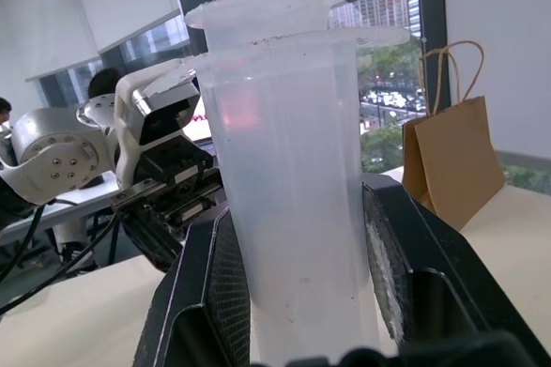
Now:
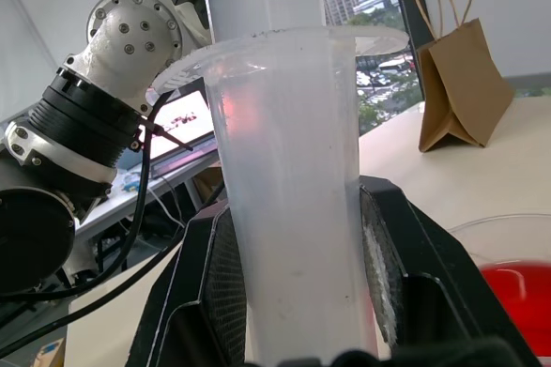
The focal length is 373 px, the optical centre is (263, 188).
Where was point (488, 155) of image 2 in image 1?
hidden
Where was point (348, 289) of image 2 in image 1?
moved
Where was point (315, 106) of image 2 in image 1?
moved
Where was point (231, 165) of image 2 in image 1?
moved
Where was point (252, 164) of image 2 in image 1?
moved
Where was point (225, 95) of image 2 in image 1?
moved
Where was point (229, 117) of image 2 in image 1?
moved
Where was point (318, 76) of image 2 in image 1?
moved
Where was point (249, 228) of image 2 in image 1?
moved
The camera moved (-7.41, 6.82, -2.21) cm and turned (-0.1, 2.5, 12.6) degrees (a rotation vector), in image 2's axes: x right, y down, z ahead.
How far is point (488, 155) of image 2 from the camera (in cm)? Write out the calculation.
Same point in image 1: hidden, so can't triangulate
Depth ≈ 51.8 cm
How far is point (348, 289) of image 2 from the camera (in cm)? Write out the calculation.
Same point in image 1: it moved, so can't triangulate
Depth ≈ 8.9 cm
